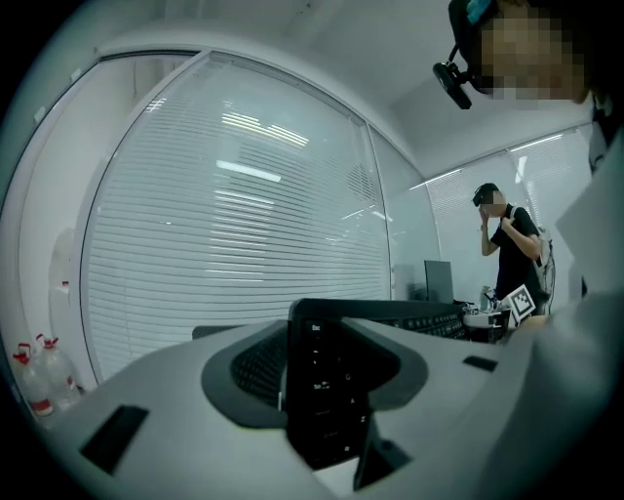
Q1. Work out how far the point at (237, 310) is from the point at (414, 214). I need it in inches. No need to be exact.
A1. 52 inches

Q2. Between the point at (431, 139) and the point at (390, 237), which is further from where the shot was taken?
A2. the point at (431, 139)

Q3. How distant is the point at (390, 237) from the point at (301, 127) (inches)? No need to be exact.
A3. 29 inches

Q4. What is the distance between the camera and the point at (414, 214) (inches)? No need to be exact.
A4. 41 inches

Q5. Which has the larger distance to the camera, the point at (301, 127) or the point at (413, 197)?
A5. the point at (413, 197)

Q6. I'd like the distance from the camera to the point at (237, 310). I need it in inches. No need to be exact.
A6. 14 inches

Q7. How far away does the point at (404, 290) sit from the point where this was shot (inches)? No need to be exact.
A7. 32 inches

